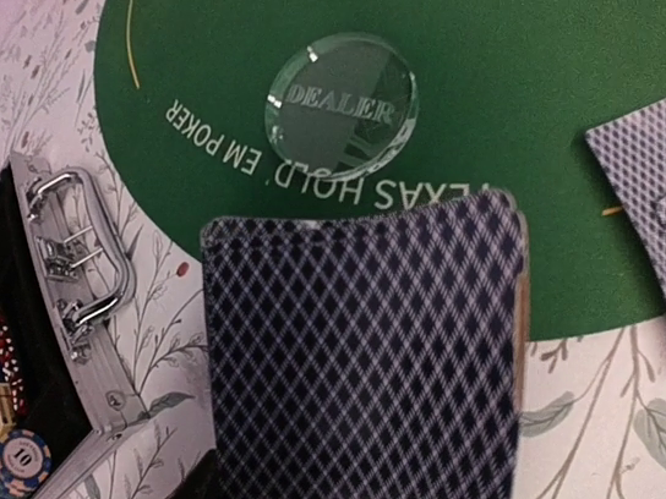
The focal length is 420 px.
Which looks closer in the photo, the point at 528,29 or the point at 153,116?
the point at 528,29

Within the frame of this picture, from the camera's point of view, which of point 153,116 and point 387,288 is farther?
point 153,116

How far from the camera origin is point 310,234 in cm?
6.6

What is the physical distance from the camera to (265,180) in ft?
0.544

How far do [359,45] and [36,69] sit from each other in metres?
0.326

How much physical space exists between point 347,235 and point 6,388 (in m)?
0.295

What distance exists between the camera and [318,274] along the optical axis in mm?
64

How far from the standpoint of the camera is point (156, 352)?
0.600 feet

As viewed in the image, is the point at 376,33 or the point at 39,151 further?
the point at 39,151

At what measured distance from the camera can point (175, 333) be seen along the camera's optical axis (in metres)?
0.179

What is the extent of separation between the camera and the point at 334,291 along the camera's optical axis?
2.49 inches

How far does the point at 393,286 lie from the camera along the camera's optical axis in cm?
6.1

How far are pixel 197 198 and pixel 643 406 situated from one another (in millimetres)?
193

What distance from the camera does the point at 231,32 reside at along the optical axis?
0.186 m

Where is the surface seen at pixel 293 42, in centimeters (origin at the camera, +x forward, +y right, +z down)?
(17.0, -1.7, -9.2)

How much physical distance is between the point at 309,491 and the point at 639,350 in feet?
0.367

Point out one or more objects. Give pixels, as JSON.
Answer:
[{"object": "clear dealer button", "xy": [342, 99]}]

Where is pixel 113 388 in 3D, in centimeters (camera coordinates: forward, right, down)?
(17.6, -10.6, 6.7)
